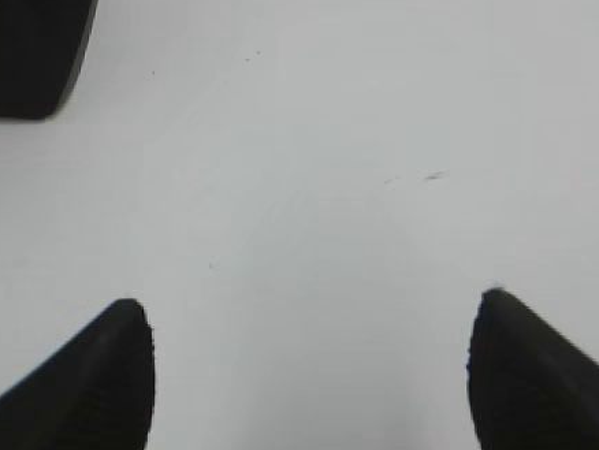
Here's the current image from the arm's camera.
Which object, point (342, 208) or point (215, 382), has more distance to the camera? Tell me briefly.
Farther: point (342, 208)

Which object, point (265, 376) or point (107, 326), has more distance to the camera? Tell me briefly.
Farther: point (265, 376)

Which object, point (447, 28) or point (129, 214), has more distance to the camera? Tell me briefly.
Farther: point (447, 28)

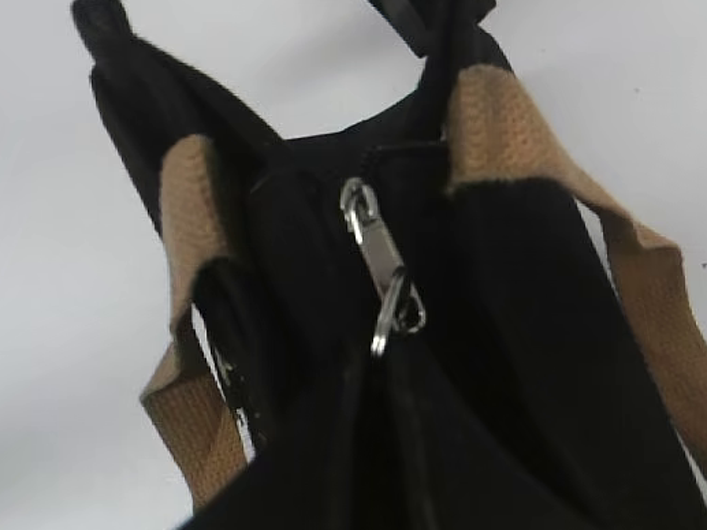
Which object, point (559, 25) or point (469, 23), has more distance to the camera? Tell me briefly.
Farther: point (559, 25)

